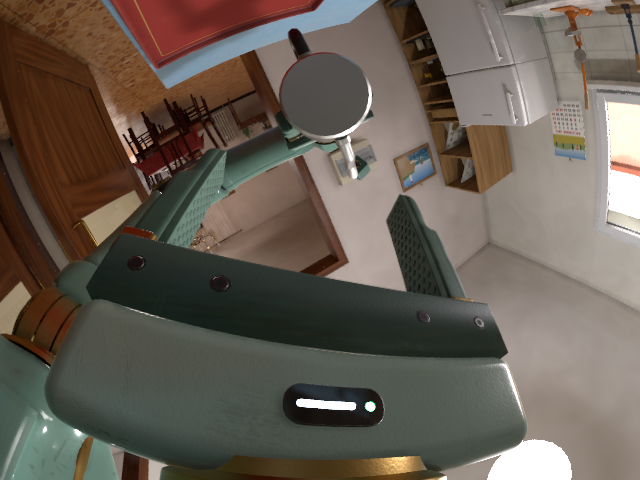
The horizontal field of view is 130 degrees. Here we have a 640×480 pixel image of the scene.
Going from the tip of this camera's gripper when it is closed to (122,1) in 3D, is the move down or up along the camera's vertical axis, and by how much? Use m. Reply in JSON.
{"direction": "up", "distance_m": 0.209}

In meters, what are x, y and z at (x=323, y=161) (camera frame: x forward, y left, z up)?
(1.951, -0.025, 0.556)

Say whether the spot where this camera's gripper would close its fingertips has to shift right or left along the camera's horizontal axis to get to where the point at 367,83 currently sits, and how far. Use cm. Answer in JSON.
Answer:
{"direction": "right", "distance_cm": 3.9}

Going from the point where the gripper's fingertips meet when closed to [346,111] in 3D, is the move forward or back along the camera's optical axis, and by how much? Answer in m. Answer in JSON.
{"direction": "forward", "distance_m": 0.039}

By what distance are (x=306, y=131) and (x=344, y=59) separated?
62 mm

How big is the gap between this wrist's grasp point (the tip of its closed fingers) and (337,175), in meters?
1.864

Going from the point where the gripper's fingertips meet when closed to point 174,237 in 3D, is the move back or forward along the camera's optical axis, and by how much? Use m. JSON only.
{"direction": "back", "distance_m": 0.065}

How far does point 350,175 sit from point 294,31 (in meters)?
0.142

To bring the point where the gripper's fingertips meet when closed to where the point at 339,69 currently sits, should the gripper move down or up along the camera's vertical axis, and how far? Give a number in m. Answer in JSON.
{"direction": "up", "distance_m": 0.095}

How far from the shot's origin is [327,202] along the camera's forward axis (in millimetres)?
2055

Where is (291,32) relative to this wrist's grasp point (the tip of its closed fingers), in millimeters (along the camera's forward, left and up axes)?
(33, 18, 136)

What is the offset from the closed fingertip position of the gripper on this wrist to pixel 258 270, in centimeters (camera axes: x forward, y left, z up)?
(-8.5, 1.0, -3.6)

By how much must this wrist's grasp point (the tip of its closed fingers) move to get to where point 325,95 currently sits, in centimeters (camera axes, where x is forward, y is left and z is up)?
(3.6, -0.8, 7.5)

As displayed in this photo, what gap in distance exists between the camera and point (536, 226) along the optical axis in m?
2.121

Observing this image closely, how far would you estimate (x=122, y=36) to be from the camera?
3.591 feet

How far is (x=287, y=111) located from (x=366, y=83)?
6.1 centimetres

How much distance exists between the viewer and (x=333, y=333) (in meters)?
0.058

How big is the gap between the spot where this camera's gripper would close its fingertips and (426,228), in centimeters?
6.4

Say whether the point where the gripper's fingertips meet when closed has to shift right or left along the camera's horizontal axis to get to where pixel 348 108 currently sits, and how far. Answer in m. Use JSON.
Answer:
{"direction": "right", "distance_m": 0.025}

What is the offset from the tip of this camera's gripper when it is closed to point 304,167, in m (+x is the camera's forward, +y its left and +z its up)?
(1.713, 0.100, 0.460)
